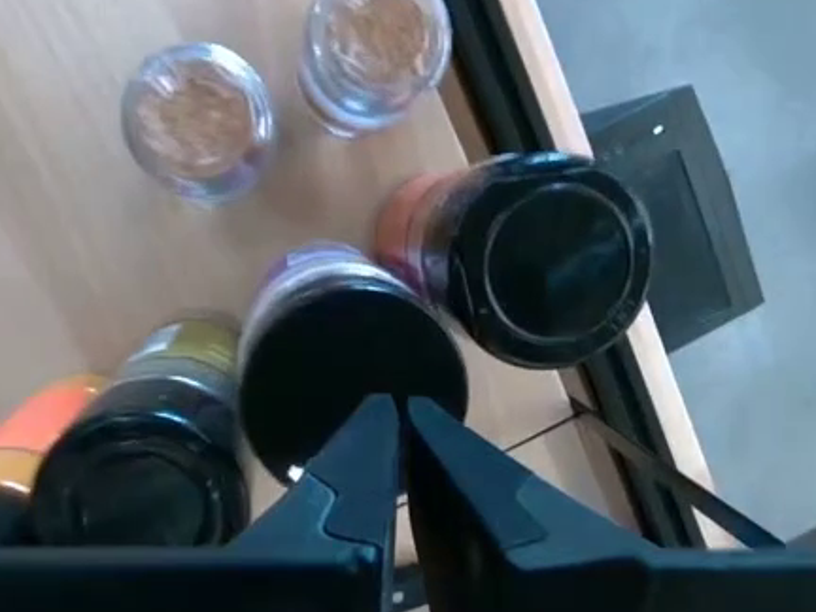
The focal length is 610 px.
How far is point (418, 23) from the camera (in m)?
0.151
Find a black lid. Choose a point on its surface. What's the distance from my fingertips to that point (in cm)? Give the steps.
Where the fingertips would meet: at (403, 419), depth ≈ 10.9 cm
Black lid: at (552, 237), depth ≈ 11.6 cm
Forward = object depth - fingertip depth = 11.6 - 10.9 = 0.7 cm
Right of the fingertips ≈ 2.9 cm
Down from the fingertips ≈ -3.3 cm
Distance = √(forward² + right² + down²) = √(0.7² + 2.9² + (-3.3)²) = 4.4 cm
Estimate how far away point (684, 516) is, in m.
0.288
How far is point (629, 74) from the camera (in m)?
1.058
